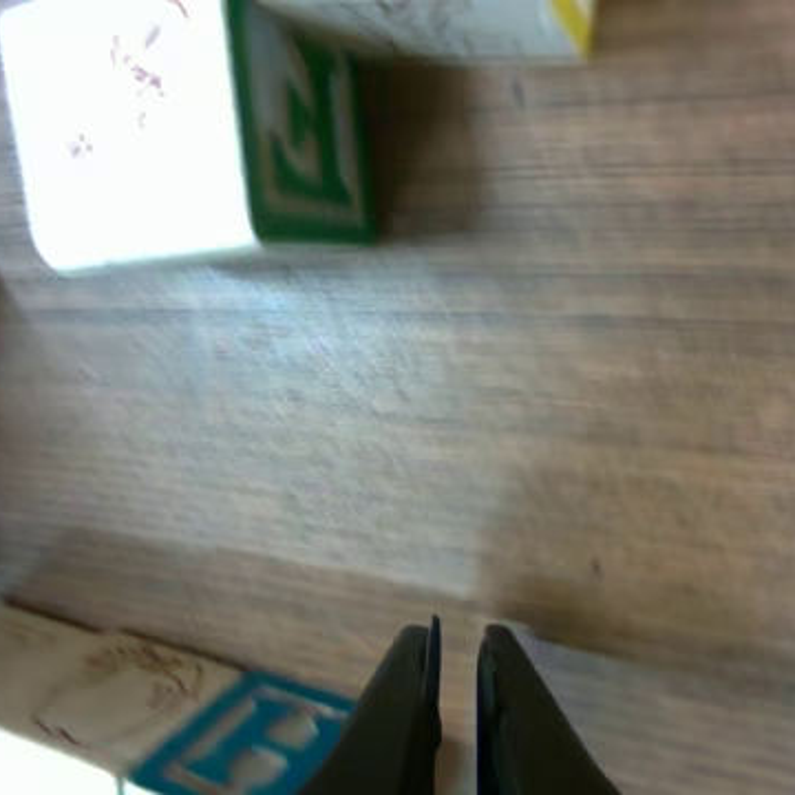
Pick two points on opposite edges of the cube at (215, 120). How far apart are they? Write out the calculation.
Physical size: about 4.0 cm
Edge pixels: (17, 139), (356, 108)
Apparent size = sqrt((356 - 17)^2 + (139 - 108)^2) = 340 px
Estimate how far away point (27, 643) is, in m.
0.128
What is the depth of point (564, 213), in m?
0.092
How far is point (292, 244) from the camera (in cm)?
8.1
